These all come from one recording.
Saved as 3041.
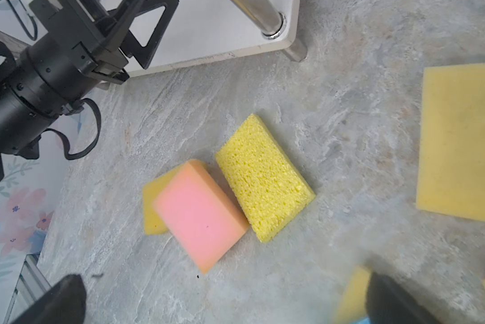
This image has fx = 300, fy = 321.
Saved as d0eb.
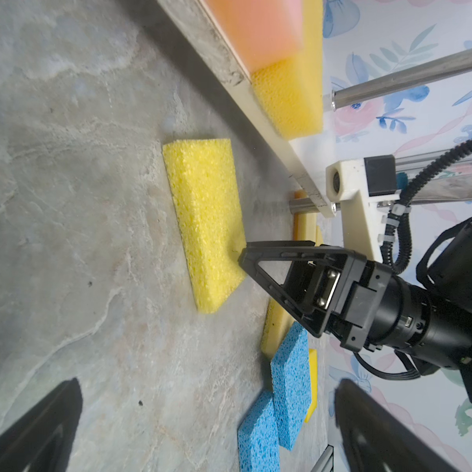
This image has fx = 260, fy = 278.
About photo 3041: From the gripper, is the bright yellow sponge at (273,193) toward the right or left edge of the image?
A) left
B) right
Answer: B)
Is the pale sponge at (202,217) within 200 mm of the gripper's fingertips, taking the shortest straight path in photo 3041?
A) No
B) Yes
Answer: A)
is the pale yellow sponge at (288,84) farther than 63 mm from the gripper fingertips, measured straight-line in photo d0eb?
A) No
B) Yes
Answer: B)
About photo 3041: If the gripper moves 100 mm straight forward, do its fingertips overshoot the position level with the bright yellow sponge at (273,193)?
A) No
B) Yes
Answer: A)
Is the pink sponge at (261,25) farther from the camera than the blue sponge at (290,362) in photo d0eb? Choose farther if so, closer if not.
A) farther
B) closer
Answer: B)
